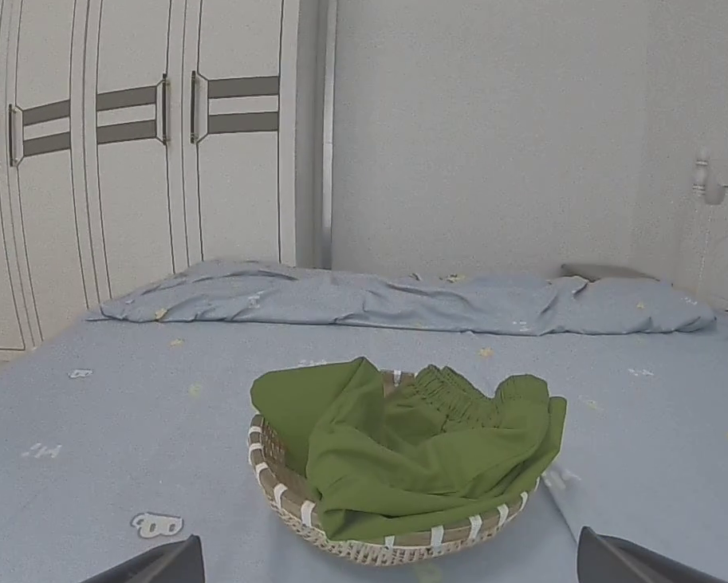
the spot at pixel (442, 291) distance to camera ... 3.2 feet
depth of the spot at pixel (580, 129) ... 5.9 feet
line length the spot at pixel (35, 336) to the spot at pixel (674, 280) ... 9.0 feet
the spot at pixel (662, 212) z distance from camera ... 5.3 feet
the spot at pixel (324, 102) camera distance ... 5.8 feet
